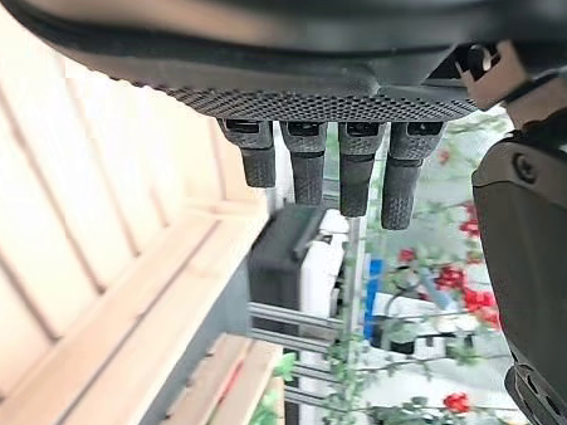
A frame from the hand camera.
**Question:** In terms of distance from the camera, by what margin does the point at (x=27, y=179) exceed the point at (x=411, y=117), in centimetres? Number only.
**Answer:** 24.7

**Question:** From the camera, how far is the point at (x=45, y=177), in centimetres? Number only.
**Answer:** 34.8

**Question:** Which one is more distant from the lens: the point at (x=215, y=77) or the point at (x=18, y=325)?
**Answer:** point at (x=18, y=325)

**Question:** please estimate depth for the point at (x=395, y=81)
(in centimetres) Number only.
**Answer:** 6.1

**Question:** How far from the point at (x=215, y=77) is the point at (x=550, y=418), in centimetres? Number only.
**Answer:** 12.4

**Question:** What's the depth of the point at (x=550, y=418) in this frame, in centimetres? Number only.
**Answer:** 10.0

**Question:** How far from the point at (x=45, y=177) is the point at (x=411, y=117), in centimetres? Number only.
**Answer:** 34.5

